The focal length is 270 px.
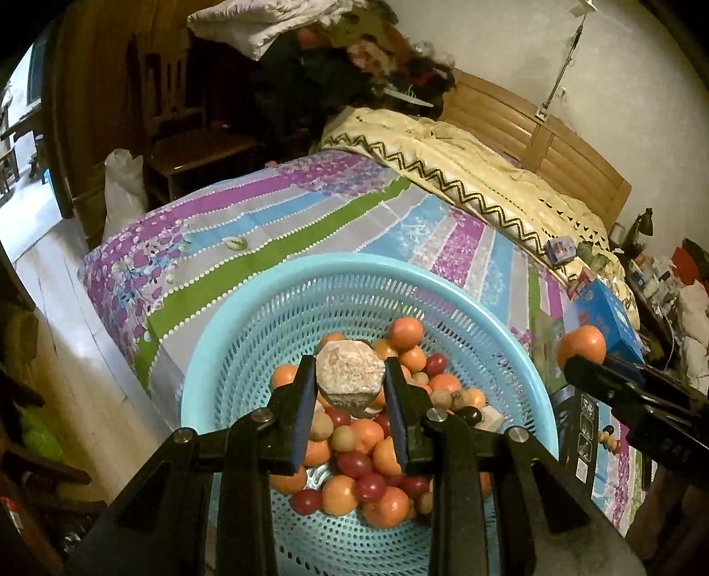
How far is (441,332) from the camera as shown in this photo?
1.120 feet

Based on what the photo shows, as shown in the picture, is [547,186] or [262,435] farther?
[547,186]

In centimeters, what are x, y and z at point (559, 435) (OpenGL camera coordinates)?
(24.7, -16.9, -22.6)

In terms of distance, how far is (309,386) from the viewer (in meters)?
0.10

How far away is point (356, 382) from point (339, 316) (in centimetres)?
21.7

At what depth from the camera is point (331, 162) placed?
0.76 m

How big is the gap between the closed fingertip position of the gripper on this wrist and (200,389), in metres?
0.10

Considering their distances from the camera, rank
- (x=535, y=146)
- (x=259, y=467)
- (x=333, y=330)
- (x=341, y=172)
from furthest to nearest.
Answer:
(x=535, y=146)
(x=341, y=172)
(x=333, y=330)
(x=259, y=467)

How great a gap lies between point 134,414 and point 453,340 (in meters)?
0.86

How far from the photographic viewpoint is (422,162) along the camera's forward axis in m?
0.81

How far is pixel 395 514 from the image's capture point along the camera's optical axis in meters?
0.18

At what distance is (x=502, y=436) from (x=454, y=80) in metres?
1.97

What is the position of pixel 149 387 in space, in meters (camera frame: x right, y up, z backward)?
(-0.260, -0.116, -0.262)

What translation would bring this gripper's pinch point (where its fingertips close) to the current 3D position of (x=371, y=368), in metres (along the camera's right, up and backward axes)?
(0.007, 0.005, 0.021)

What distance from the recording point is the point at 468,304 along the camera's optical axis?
0.32m

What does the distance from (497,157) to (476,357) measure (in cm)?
125.7

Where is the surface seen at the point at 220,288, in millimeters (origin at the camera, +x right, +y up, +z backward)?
(-178, 9, -332)

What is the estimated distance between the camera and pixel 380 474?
208 mm

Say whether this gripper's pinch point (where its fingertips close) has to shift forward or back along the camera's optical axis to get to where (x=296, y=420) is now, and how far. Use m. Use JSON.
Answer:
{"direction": "back", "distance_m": 0.053}

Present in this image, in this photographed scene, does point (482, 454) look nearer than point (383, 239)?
Yes

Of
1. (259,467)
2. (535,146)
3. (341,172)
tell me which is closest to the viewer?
(259,467)

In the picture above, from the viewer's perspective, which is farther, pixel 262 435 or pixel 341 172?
pixel 341 172

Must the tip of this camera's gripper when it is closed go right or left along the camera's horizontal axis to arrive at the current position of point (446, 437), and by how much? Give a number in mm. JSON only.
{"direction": "right", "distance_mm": 26}

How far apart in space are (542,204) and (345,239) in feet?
3.39

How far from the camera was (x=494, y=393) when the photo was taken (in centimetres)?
29.2

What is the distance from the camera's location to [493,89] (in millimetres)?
1227

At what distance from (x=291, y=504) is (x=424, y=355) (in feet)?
0.78
